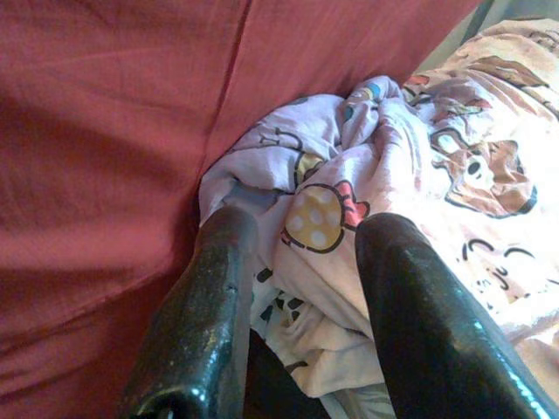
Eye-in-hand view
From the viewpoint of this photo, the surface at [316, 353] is 34 centimeters away.
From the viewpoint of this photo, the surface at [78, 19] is 13 centimeters away.
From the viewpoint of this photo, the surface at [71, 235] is 22 centimeters away.
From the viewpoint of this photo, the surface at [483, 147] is 54 centimeters away.
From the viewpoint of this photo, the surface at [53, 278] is 23 centimeters away.
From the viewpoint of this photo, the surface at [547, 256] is 40 centimeters away.
